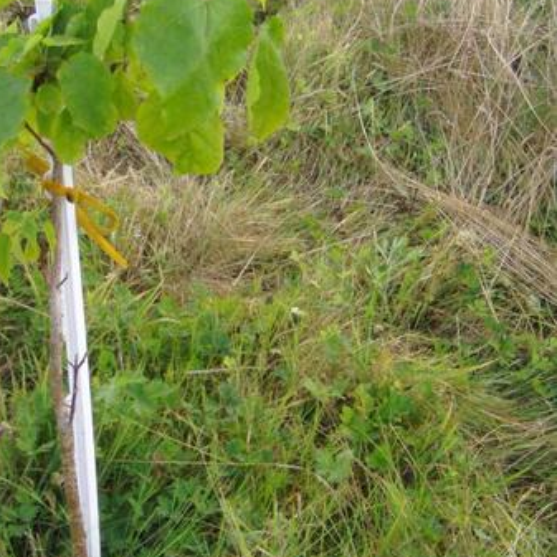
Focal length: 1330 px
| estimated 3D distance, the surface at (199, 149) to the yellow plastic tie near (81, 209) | 0.46 m. |
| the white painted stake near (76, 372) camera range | 2.15 m. |
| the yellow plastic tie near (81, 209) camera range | 2.17 m. |
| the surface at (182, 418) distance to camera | 2.81 m. |
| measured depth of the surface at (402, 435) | 2.83 m. |
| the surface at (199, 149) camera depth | 1.76 m. |
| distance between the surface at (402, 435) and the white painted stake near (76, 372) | 0.96 m. |
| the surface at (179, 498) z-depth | 2.64 m. |
